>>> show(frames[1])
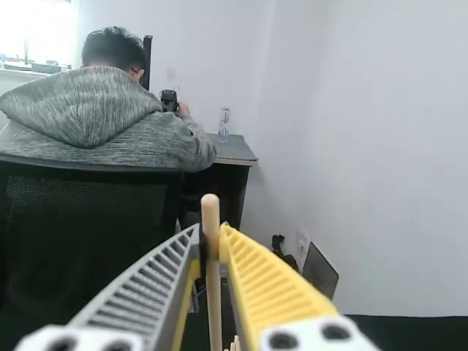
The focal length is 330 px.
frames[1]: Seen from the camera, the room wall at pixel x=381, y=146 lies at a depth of 43 inches.
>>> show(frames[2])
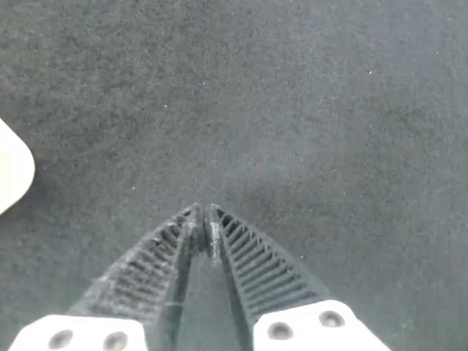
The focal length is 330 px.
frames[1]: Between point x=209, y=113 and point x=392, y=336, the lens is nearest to point x=392, y=336.
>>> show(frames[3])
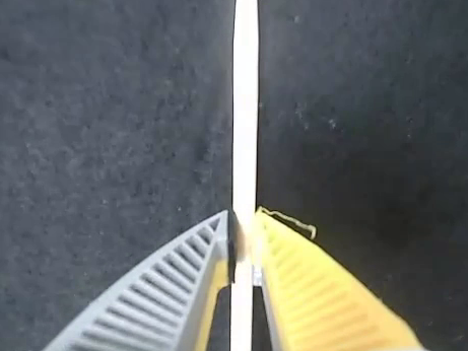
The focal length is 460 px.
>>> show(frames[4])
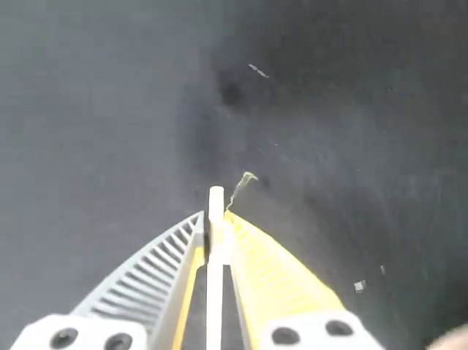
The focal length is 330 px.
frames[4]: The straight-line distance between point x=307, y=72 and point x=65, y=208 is 7 inches.
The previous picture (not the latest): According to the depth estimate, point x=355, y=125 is 4 inches from the camera.
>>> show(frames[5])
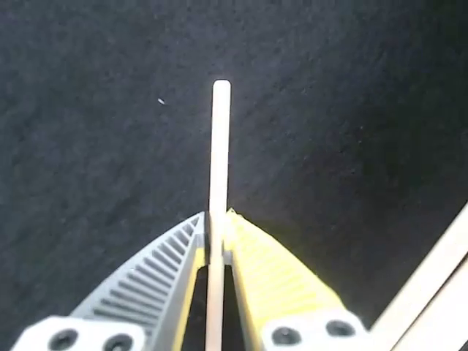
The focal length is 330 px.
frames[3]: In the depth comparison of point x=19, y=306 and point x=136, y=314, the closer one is point x=136, y=314.
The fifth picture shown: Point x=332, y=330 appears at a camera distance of 3 inches.
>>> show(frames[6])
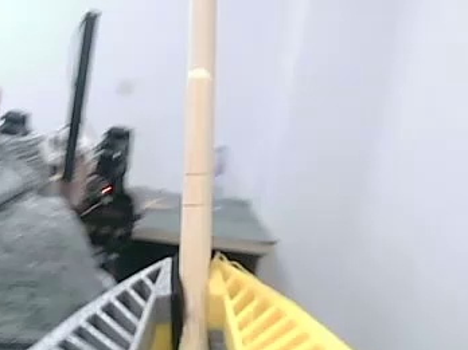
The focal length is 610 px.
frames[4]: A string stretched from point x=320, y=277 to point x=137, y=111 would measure 6 inches.
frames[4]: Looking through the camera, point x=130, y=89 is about 7 inches away.
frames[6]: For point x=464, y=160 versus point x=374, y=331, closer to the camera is point x=464, y=160.
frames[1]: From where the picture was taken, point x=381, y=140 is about 43 inches away.
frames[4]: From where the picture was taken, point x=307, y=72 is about 7 inches away.
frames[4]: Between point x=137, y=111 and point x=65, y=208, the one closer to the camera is point x=137, y=111.
